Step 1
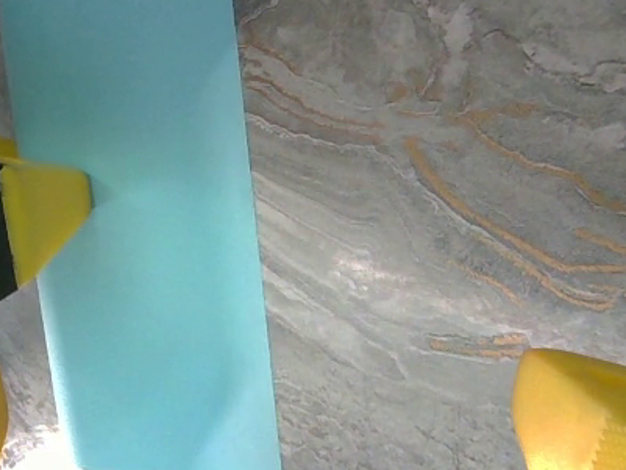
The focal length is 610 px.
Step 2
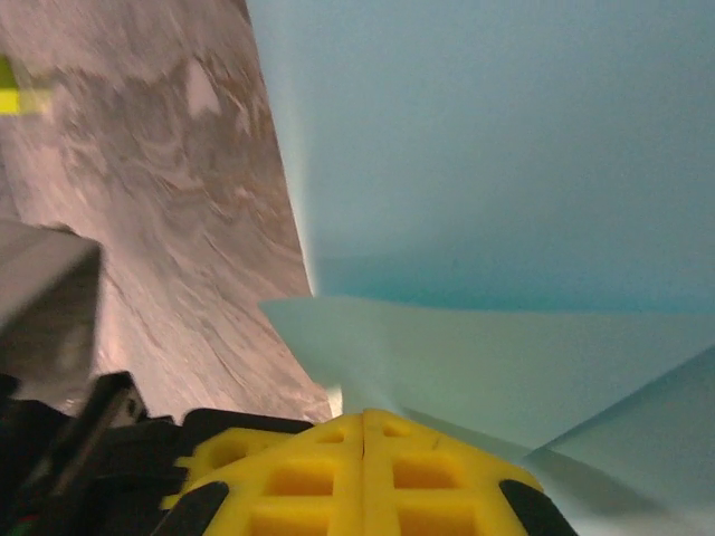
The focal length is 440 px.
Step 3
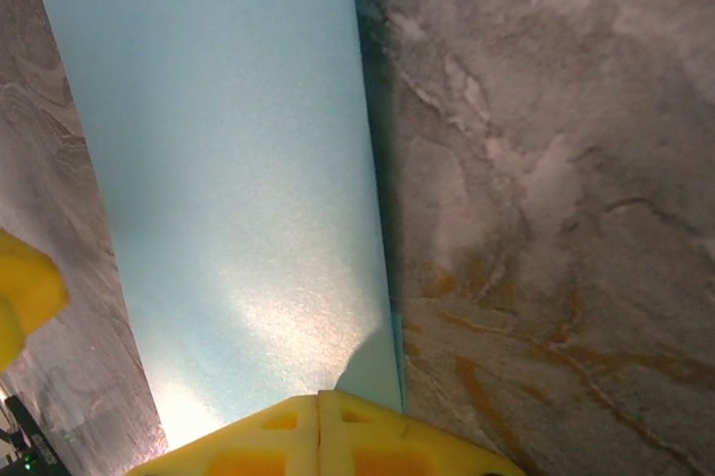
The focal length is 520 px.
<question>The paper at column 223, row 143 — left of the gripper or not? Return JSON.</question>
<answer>{"answer": true}</answer>
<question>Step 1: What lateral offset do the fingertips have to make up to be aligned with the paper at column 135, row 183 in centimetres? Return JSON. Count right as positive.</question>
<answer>{"right_cm": -4.0}</answer>
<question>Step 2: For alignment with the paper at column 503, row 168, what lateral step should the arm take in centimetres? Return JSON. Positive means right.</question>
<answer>{"right_cm": 2.5}</answer>
